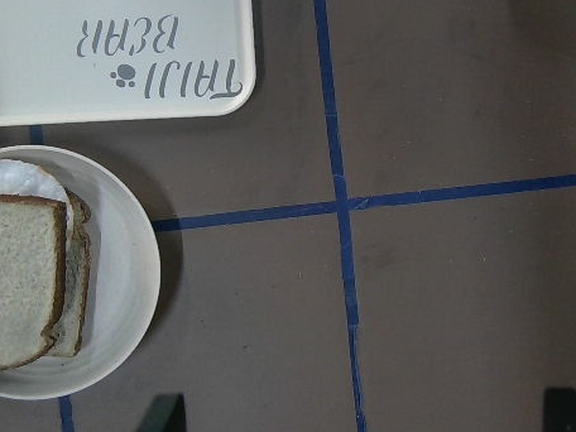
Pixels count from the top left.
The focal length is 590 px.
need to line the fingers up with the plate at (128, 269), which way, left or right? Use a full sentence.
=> To center on the plate at (128, 269), the arm must translate left.
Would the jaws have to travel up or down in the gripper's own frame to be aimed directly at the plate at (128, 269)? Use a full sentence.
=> In the tool frame, the vertical direction toward the plate at (128, 269) is down.
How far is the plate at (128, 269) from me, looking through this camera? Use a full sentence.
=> The distance from the camera to the plate at (128, 269) comes out to 0.483m.
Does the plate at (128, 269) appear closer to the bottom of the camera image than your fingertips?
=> No.
